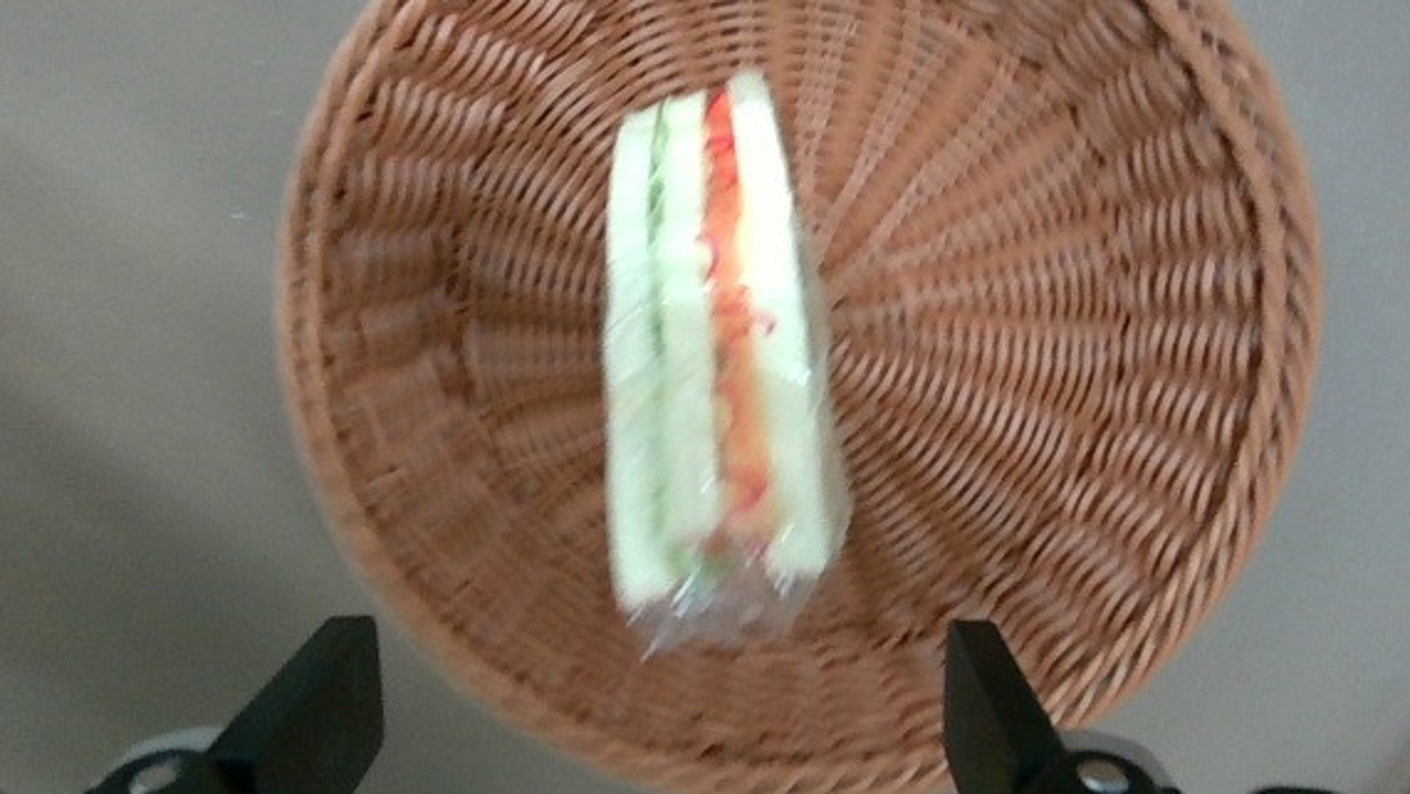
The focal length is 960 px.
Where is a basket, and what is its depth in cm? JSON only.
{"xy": [1057, 216], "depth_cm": 30.0}
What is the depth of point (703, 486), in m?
0.21
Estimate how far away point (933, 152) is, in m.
0.30
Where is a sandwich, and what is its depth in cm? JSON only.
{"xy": [716, 364], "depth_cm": 22.7}
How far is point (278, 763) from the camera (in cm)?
11.6
